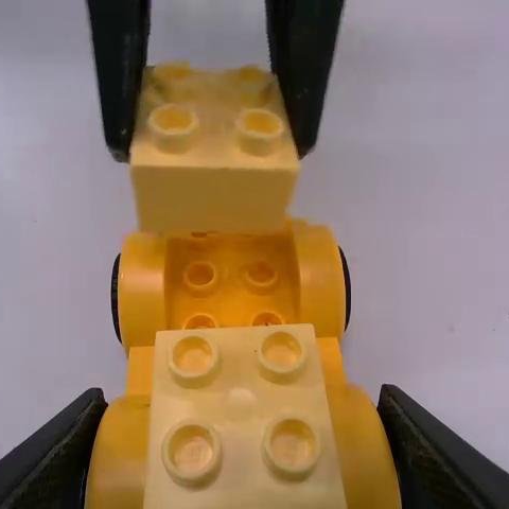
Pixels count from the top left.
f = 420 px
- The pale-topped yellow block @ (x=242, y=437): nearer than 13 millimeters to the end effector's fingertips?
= nope
